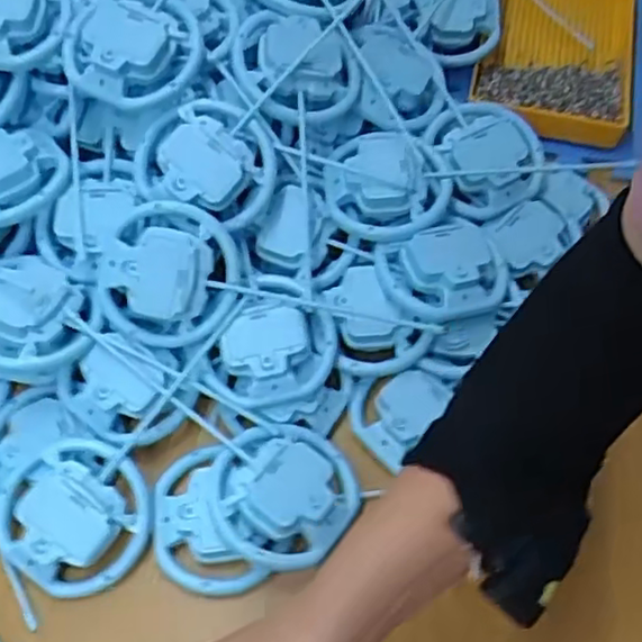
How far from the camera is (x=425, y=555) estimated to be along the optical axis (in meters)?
0.382

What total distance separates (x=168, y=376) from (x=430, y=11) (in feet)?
1.522

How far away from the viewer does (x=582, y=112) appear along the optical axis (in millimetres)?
751

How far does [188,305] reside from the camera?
550 millimetres

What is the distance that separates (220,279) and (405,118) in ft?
0.757

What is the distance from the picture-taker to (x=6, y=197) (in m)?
0.569

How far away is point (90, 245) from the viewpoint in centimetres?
56.6

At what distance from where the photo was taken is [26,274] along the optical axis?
1.843ft

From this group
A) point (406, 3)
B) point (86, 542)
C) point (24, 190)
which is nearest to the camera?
point (86, 542)

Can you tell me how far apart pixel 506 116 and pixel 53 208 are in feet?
1.279

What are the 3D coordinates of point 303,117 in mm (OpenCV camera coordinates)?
(-15, -165, 609)

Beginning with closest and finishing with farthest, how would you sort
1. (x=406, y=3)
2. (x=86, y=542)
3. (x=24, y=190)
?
(x=86, y=542) → (x=24, y=190) → (x=406, y=3)

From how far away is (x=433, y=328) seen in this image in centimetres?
58.0

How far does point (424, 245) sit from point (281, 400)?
6.44 inches

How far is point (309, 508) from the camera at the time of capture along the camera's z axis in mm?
513

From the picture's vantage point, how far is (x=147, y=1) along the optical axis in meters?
0.592

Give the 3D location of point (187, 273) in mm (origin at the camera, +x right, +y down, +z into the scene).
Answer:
(-95, -34, 538)

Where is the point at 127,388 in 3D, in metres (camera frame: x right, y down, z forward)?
(-0.142, 0.050, 0.557)

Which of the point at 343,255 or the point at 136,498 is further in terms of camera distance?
the point at 343,255

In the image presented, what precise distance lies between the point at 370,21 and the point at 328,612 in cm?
54.3

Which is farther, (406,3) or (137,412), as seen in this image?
(406,3)

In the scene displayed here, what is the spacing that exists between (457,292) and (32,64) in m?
0.378

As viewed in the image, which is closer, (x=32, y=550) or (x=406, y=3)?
(x=32, y=550)
